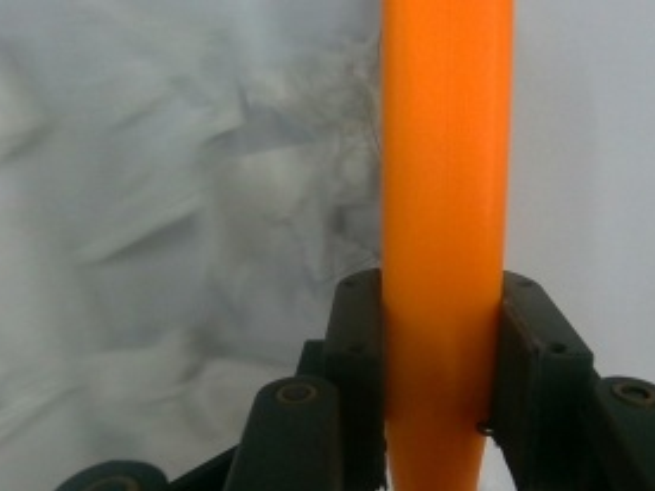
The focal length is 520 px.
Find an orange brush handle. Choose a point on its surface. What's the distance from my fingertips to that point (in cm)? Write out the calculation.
Where the fingertips would meet: at (429, 314), depth ~ 11.2 cm
Orange brush handle: at (447, 36), depth ~ 8.0 cm
Ahead = object depth - fingertip depth = 8.0 - 11.2 = -3.2 cm
Right of the fingertips ~ 0.0 cm
Down from the fingertips ~ -4.5 cm
Distance = sqrt(ahead**2 + right**2 + down**2) = sqrt((-3.2)**2 + 0.0**2 + (-4.5)**2) = 5.5 cm
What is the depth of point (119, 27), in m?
0.146
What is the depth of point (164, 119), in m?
0.149
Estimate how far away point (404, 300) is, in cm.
9.0
